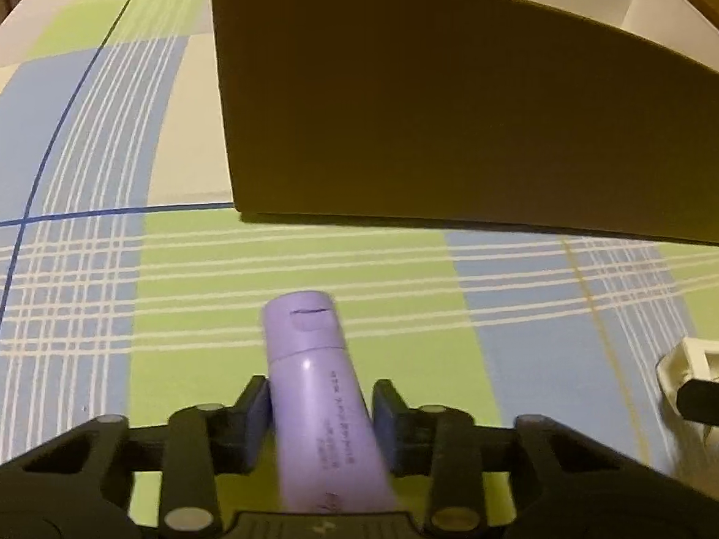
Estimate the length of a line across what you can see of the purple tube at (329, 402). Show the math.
Actual size ≈ 2.8 cm
Edges: (272, 409), (362, 399)
Apparent size = sqrt((362 - 272)^2 + (409 - 399)^2) = 91 px
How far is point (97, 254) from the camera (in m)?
0.198
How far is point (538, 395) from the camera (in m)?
0.177
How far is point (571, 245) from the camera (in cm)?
22.2
